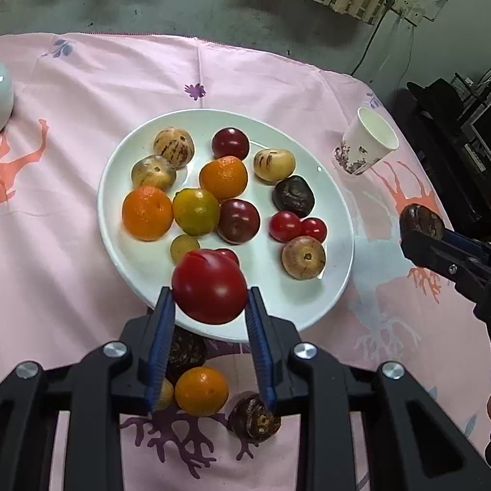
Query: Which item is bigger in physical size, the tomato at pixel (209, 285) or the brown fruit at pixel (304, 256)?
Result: the brown fruit
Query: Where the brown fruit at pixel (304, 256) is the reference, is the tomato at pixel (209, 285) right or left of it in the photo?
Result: left
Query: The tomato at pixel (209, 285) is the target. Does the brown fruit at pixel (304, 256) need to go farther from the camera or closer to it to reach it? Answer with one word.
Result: closer
